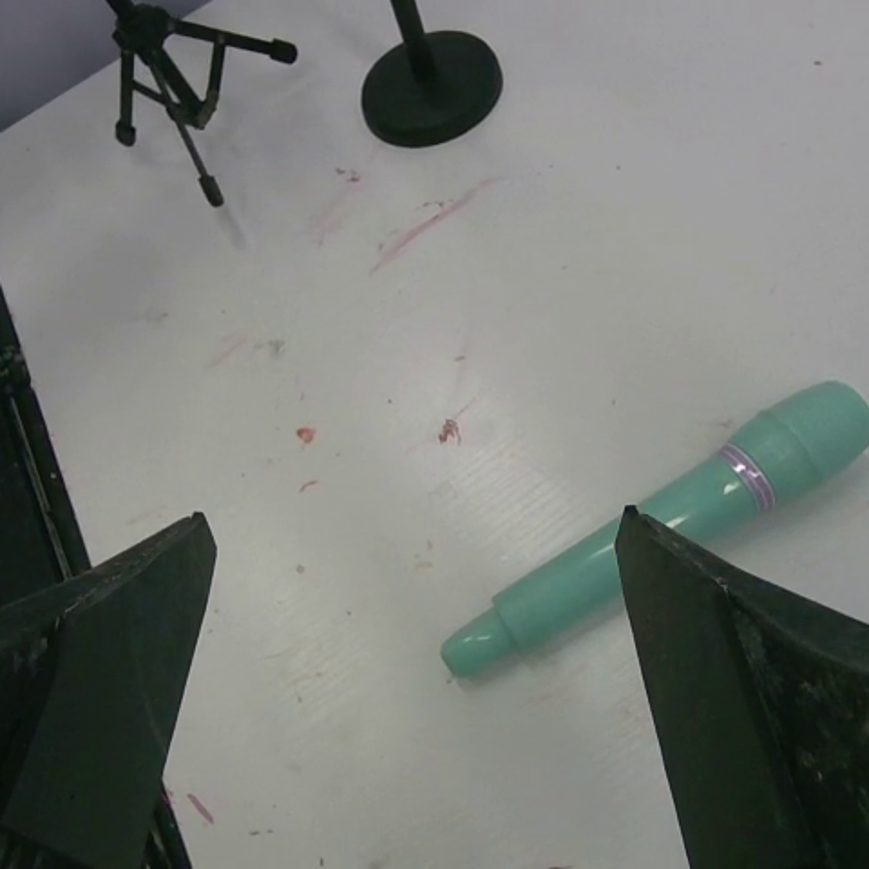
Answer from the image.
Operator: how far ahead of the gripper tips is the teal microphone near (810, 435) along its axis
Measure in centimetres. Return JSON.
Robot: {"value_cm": 13}
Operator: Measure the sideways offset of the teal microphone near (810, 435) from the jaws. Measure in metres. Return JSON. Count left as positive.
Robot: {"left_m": -0.18}
